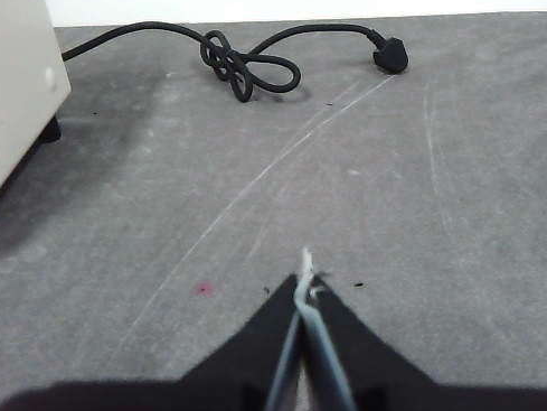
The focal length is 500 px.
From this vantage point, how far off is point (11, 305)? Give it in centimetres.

Maybe 29.0 cm.

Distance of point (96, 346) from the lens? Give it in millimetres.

Estimated at 263 mm.

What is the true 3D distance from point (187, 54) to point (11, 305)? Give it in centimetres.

39.8 cm

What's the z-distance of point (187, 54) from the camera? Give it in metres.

It's 0.607 m away.

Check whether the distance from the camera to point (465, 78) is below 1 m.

Yep.

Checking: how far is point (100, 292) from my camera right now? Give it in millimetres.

The camera is 293 mm from point (100, 292).

